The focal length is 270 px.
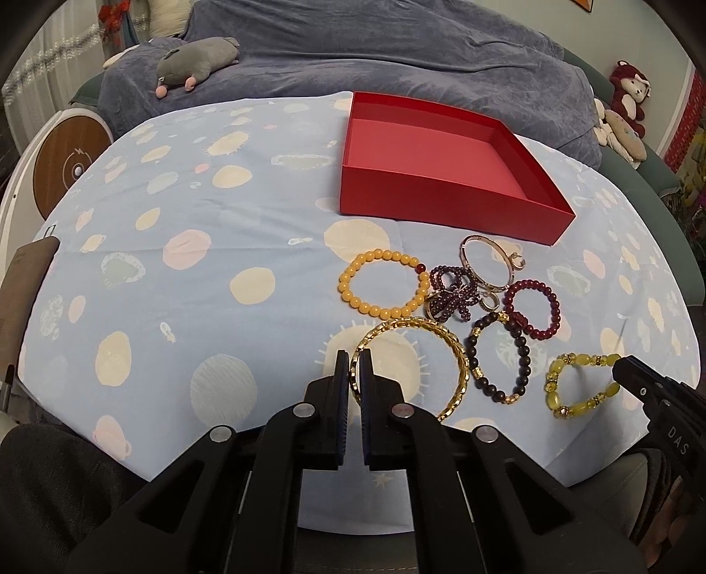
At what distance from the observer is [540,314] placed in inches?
7.79

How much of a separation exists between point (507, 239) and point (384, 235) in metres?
0.13

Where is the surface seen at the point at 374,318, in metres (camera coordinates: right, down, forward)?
(0.015, 0.021, 0.186)

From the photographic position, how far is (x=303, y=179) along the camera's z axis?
10.51 inches

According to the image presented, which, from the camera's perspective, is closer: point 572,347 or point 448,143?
point 572,347

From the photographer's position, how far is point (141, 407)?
130mm

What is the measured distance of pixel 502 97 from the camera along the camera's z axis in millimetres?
779

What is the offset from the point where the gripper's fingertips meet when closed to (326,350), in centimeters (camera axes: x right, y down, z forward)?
(-1.7, 0.6, 4.0)

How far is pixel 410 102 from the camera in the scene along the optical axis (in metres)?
0.34

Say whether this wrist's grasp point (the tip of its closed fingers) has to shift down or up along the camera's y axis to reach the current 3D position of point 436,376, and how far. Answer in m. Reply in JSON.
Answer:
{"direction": "down", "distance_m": 0.024}

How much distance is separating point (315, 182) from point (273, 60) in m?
1.13

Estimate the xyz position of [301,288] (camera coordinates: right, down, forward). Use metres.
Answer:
(-0.038, 0.001, 0.194)

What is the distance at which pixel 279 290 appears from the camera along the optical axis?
0.629 feet

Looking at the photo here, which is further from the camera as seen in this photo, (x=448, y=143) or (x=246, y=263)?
(x=448, y=143)

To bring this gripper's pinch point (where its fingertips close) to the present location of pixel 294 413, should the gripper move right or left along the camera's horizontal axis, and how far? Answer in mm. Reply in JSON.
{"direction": "left", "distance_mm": 18}

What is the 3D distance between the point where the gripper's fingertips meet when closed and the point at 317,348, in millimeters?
46

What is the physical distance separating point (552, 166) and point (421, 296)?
0.46m

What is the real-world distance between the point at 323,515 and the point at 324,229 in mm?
213

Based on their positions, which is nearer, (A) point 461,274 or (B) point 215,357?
(B) point 215,357

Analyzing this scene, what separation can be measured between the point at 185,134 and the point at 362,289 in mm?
417

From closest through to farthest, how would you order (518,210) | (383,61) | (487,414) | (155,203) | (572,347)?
(487,414) < (572,347) < (518,210) < (155,203) < (383,61)

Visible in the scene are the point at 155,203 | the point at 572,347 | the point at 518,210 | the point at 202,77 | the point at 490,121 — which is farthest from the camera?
the point at 202,77

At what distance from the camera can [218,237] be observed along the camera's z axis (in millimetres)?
216

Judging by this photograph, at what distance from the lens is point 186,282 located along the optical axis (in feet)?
0.62

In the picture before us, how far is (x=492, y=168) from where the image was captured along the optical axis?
32.6 centimetres

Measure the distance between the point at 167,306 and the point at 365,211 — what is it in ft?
0.61

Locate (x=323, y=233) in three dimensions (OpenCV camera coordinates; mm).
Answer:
(-26, -45, 226)
